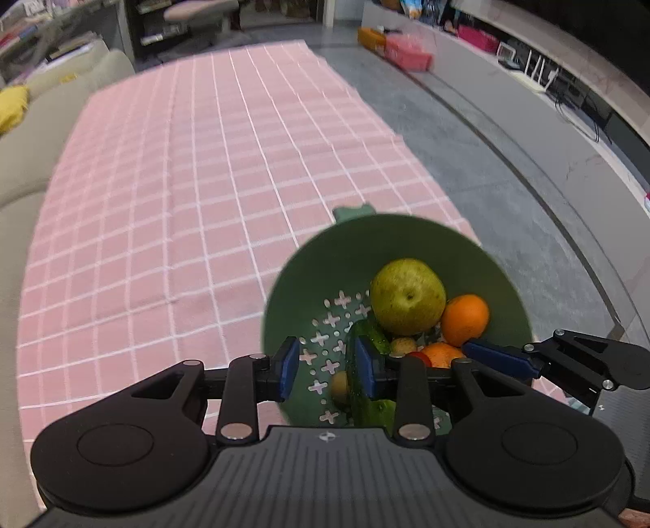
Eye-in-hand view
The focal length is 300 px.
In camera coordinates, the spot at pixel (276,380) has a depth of 10.0 centimetres.
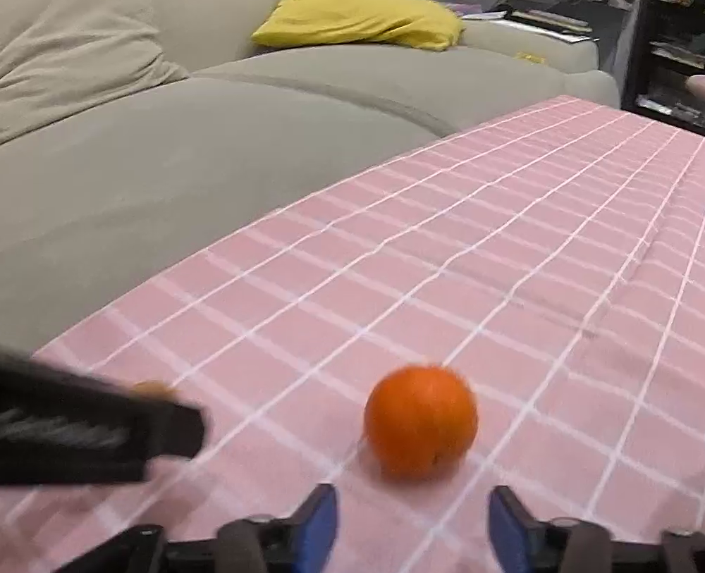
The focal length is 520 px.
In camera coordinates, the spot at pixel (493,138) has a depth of 57.8 centimetres.
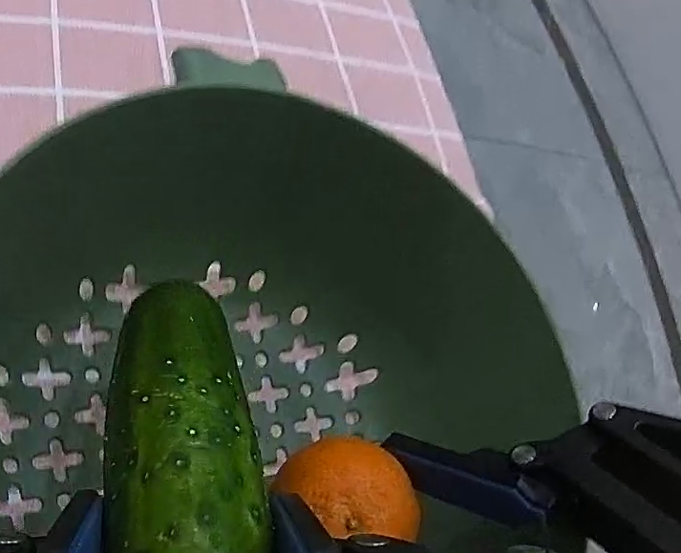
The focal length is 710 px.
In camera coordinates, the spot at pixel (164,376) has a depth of 14.6 centimetres.
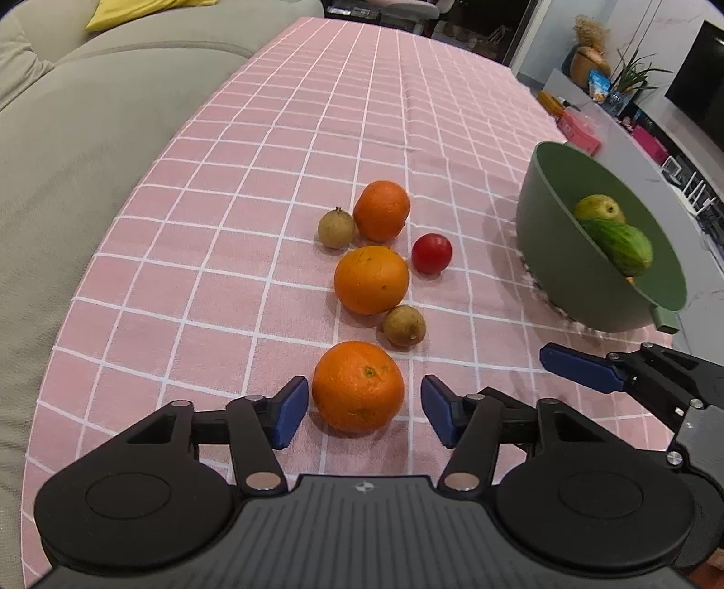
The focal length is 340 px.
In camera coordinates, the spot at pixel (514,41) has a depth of 206.5 centimetres.
